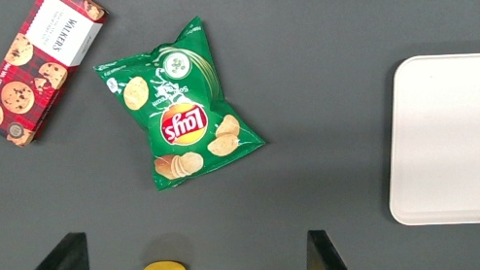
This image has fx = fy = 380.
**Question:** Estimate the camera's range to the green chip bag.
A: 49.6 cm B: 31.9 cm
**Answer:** A

